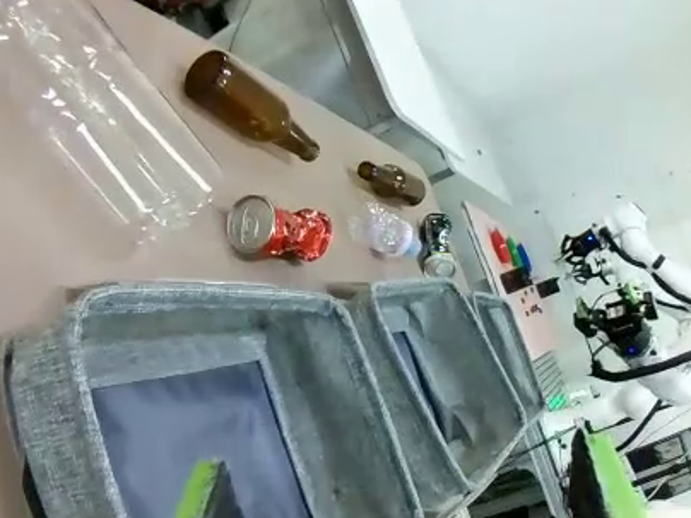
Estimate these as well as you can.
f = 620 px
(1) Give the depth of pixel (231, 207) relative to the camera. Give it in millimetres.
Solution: 577 millimetres
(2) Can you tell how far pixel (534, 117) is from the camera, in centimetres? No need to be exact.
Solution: 354 centimetres
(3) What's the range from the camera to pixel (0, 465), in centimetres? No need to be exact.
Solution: 27 centimetres
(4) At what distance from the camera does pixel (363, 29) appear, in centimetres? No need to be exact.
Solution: 137 centimetres
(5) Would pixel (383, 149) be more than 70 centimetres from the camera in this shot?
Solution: yes
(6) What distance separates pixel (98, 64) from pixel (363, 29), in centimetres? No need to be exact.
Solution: 100 centimetres
